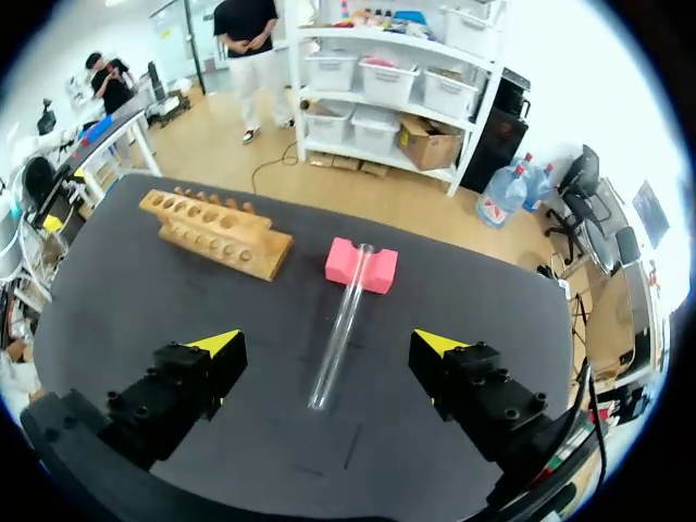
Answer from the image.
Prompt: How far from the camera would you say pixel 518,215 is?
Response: 1415 mm.

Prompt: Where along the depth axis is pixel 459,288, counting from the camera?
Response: 287 mm.

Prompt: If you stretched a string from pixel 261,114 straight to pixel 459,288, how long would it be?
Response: 2701 mm.

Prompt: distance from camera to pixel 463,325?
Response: 258 mm.

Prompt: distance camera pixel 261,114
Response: 2191 mm.

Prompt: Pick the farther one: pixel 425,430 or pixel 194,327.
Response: Pixel 194,327.

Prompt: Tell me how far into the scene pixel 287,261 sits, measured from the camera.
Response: 307 mm.

